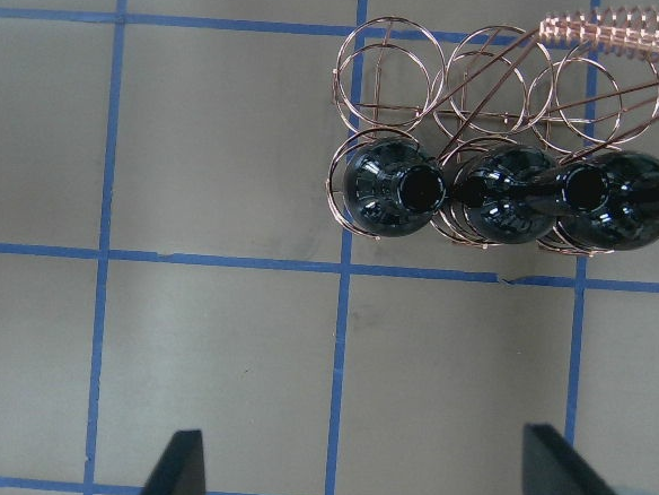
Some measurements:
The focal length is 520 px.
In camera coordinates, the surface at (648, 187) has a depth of 0.335 m.
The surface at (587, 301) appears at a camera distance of 0.532 m.
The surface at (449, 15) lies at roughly 0.528 m from the camera.
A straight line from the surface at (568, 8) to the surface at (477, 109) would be 0.159 m long.
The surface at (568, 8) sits 0.530 m from the camera.
